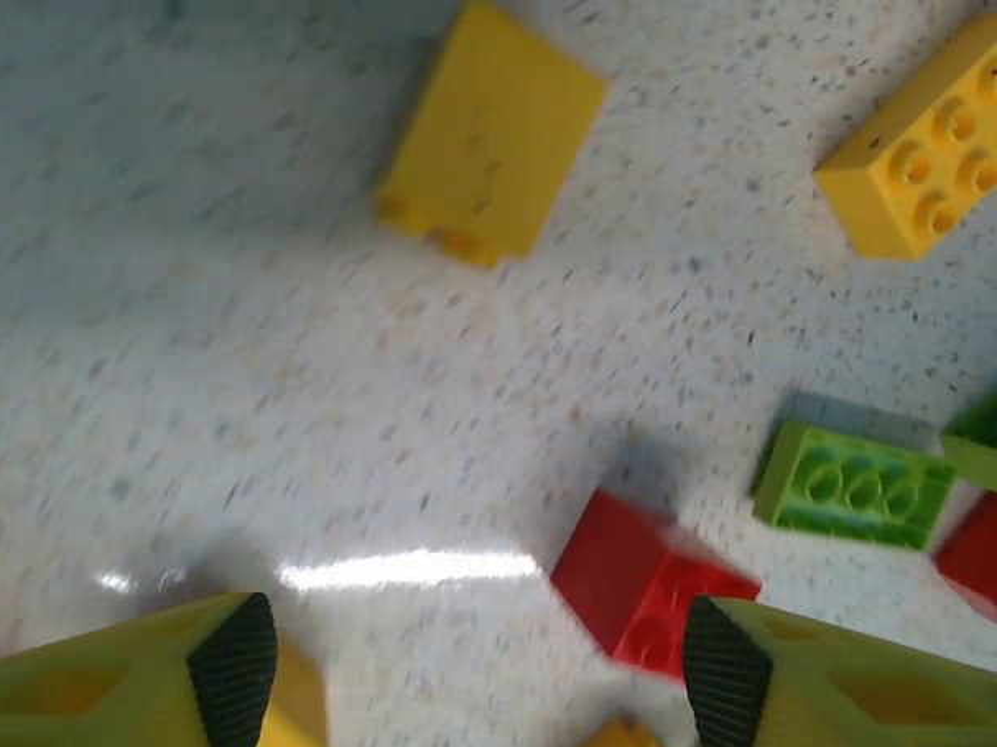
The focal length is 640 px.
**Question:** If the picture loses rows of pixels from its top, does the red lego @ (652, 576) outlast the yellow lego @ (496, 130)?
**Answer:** yes

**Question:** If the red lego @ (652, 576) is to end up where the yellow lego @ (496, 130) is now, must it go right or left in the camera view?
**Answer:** left

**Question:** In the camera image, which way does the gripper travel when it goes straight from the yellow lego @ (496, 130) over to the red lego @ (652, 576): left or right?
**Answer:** right

